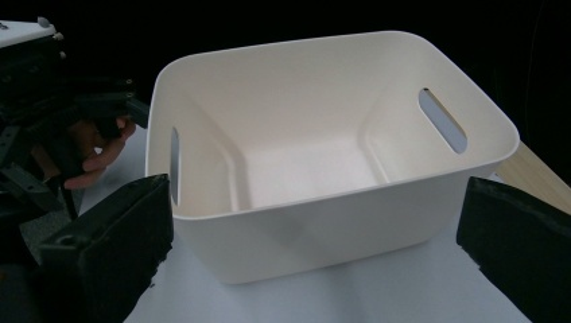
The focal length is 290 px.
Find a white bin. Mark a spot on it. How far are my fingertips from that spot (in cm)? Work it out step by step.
Where the fingertips would meet: at (308, 178), depth ≈ 11.2 cm
White bin: at (300, 147), depth ≈ 39.5 cm
Forward = object depth − fingertip depth = 39.5 − 11.2 = 28.3 cm
Right of the fingertips ≈ 1.3 cm
Down from the fingertips ≈ -2.5 cm
Total distance = √(forward² + right² + down²) = √(28.3² + 1.3² + (-2.5)²) = 28.4 cm
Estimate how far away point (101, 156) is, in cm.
29.4
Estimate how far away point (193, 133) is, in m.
0.31
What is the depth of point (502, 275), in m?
0.07
